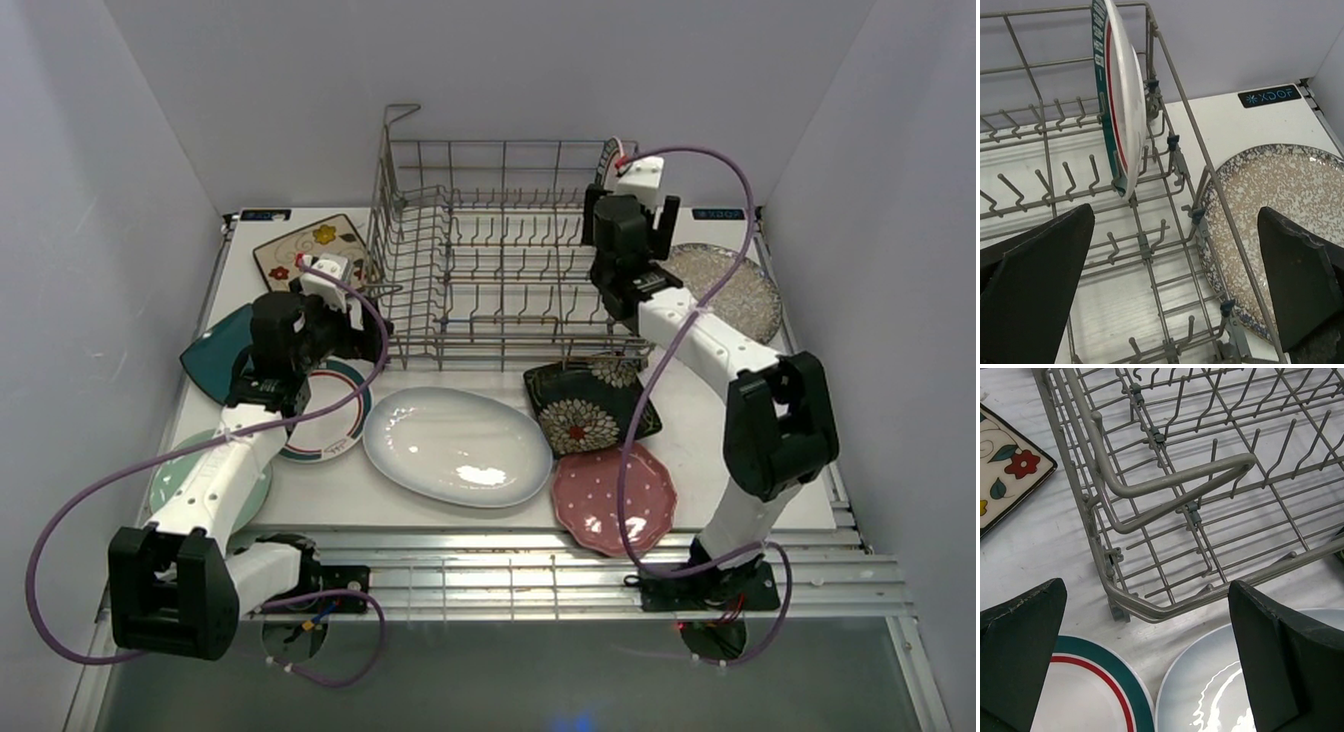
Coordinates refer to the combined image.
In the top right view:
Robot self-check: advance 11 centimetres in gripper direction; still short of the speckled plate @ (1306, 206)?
Yes.
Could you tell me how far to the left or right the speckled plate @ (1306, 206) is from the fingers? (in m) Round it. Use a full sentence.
For the fingers to line up with the speckled plate @ (1306, 206), the hand should shift 0.17 metres to the right.
